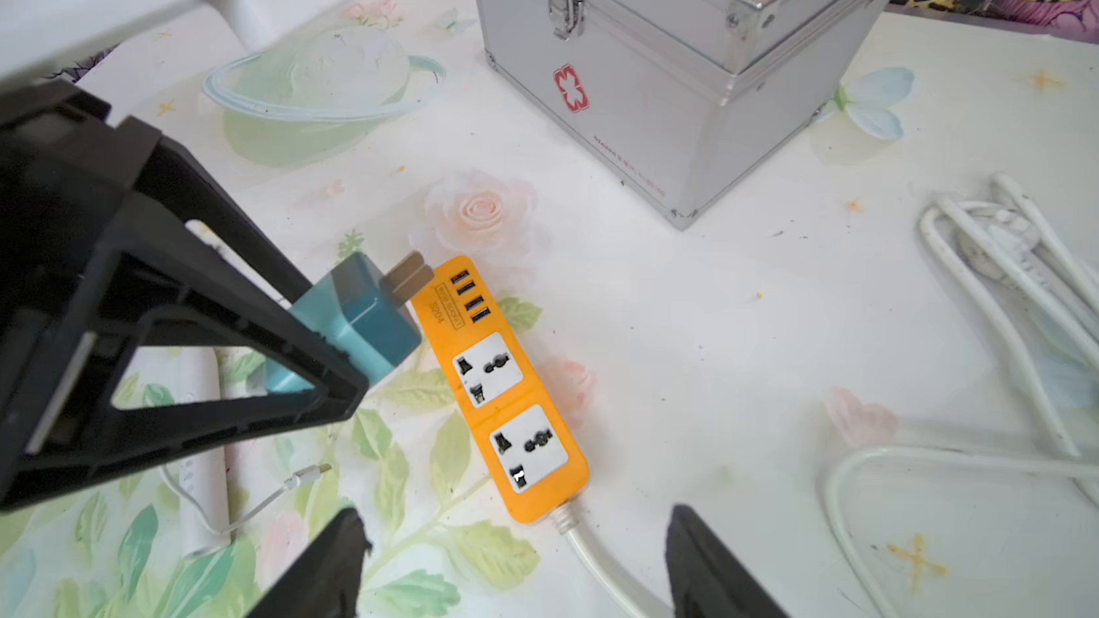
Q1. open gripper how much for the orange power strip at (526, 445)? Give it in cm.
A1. Roughly 4.8 centimetres

